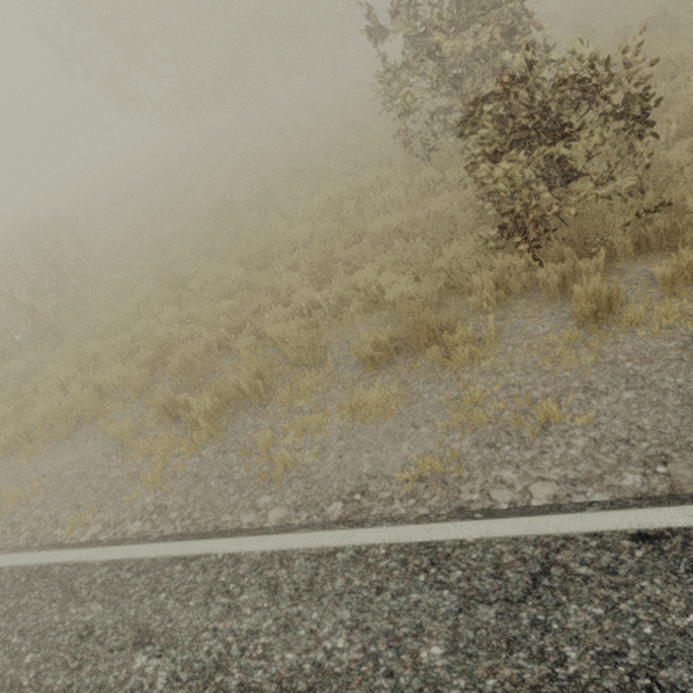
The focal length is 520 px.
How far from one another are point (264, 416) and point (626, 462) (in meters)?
3.77

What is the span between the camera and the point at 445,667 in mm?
3220

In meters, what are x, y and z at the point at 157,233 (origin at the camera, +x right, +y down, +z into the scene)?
(-6.18, -3.65, 16.36)

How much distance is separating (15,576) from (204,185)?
55.6 ft

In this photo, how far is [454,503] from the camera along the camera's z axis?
440cm

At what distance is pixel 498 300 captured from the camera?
658 centimetres

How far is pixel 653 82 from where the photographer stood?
1075cm

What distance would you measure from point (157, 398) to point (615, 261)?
20.2 feet

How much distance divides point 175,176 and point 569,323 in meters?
23.0

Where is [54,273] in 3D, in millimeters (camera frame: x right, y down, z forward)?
(-8344, -2086, 14045)

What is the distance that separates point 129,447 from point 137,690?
3532 mm

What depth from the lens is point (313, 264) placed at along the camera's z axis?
9.01m

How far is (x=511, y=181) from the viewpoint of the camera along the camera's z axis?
6460mm

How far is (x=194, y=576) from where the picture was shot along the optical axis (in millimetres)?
4439

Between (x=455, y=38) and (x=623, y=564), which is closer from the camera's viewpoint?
(x=623, y=564)

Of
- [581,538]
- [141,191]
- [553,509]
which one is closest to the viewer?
[581,538]

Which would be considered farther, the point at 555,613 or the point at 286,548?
the point at 286,548

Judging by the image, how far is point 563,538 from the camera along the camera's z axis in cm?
372

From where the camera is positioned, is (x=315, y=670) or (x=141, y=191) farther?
(x=141, y=191)

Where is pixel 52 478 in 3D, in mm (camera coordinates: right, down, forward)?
(-4098, 1845, 6861)

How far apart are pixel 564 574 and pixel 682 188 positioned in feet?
15.8

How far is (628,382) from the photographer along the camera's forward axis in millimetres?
4902

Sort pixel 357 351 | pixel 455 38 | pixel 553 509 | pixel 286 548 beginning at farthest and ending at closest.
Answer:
pixel 455 38
pixel 357 351
pixel 286 548
pixel 553 509
